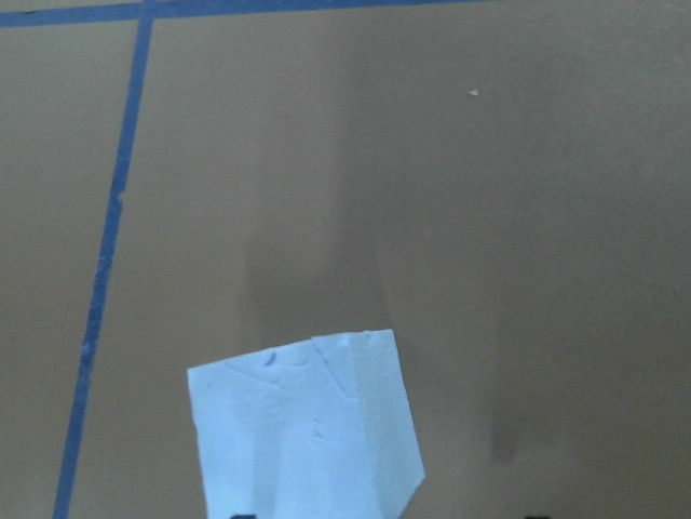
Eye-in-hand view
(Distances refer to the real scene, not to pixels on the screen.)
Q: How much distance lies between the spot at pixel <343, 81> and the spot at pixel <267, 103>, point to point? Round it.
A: The direct distance between the spot at pixel <343, 81> and the spot at pixel <267, 103> works out to 4 centimetres.
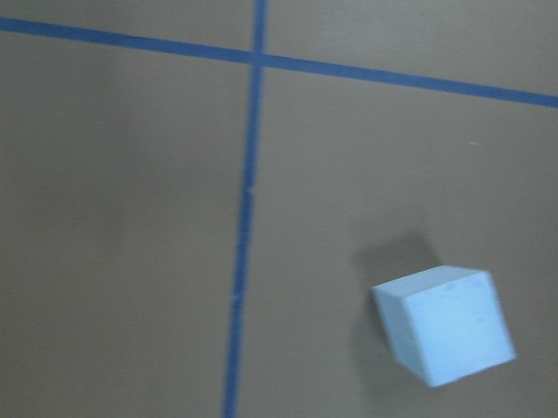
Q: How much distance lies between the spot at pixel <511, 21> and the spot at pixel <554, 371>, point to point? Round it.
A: The direct distance between the spot at pixel <511, 21> and the spot at pixel <554, 371> works out to 29 centimetres.
